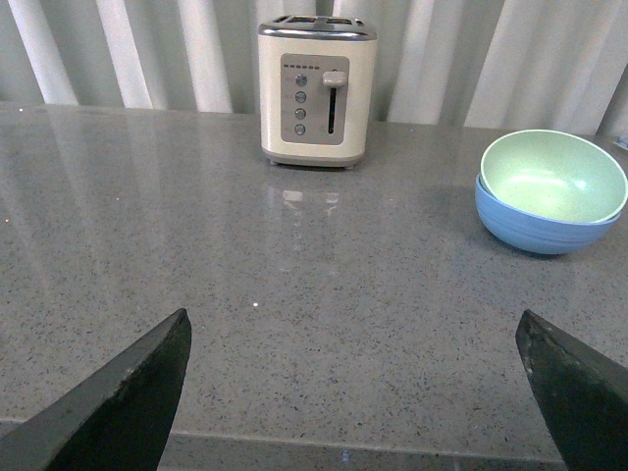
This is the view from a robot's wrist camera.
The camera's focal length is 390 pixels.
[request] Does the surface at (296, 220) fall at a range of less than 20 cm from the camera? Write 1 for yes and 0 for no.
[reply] 0
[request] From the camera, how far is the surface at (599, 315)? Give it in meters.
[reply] 0.326 m from the camera.
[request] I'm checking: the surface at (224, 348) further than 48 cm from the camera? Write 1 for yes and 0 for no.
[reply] 0
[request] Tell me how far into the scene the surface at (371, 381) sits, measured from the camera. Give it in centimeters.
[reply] It's roughly 26.3 cm from the lens.
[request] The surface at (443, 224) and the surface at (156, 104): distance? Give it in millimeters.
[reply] roughly 646 mm
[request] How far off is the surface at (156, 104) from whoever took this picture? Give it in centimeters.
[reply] It's roughly 80.4 cm from the lens.
